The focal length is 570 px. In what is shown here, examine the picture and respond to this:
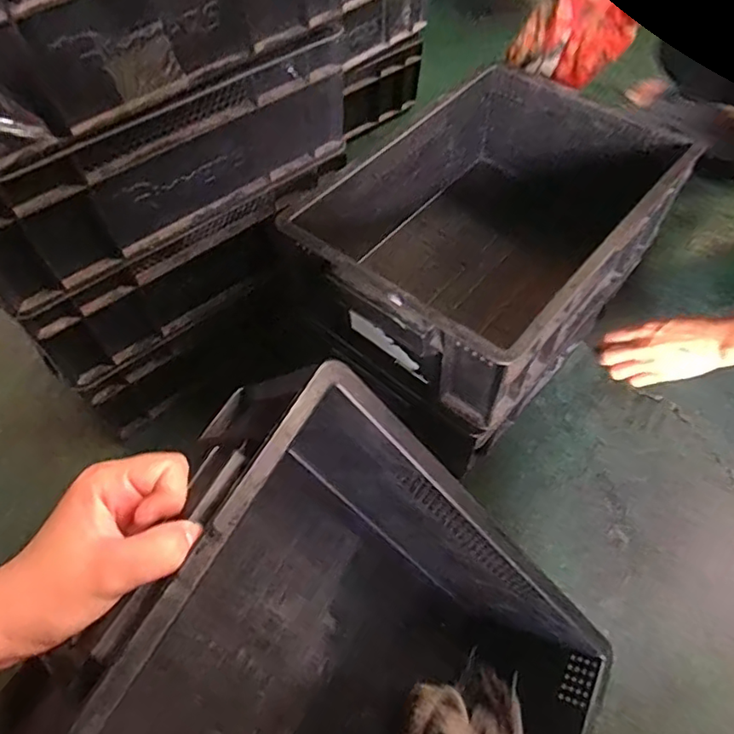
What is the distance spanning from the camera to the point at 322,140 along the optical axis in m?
0.529

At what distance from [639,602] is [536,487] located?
13.7 cm

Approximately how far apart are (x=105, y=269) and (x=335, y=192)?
0.212 m

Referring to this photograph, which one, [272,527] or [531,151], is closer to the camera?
[272,527]

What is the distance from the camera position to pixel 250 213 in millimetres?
529

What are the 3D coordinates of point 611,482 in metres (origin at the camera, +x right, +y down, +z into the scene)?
(0.255, 0.120, 0.589)

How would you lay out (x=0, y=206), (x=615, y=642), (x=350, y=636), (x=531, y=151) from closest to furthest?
(x=0, y=206) < (x=350, y=636) < (x=615, y=642) < (x=531, y=151)

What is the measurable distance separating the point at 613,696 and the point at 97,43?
2.077 ft

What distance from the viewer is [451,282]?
1.955ft

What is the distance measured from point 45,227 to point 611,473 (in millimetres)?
562

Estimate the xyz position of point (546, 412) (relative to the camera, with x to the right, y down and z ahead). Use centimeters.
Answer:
(20.1, 5.1, 63.4)

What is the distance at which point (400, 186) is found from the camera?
0.597m

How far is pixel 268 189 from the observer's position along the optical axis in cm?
52.4

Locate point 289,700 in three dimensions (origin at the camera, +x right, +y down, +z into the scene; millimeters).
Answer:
(-52, 224, 380)

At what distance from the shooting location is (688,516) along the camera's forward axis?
56.6 cm

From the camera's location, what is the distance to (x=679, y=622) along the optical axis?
51.5 cm

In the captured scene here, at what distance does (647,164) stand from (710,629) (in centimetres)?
43.7

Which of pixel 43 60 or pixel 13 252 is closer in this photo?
pixel 43 60

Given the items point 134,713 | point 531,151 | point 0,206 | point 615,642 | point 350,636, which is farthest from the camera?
point 531,151

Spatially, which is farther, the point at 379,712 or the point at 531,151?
the point at 531,151

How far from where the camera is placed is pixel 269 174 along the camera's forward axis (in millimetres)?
513

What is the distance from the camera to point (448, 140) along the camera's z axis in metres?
0.623

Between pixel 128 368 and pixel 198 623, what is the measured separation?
0.908ft
